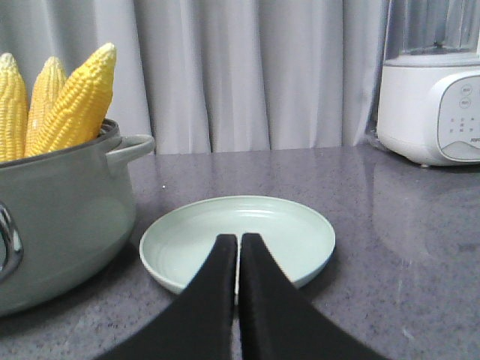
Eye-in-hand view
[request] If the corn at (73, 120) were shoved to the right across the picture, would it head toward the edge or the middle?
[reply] the middle
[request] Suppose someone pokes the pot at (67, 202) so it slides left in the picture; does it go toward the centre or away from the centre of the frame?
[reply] away from the centre
